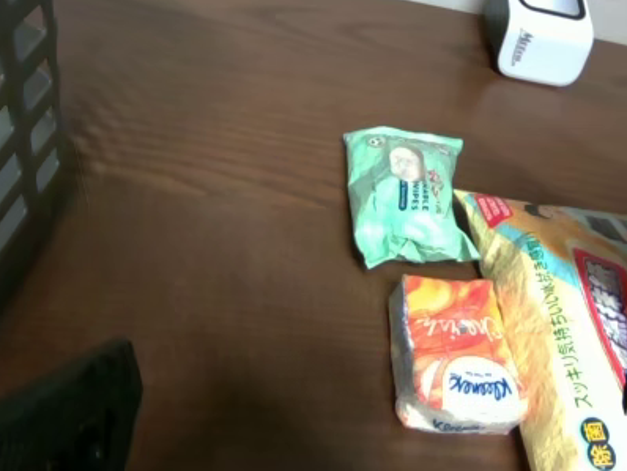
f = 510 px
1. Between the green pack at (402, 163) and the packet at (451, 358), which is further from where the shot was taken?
green pack
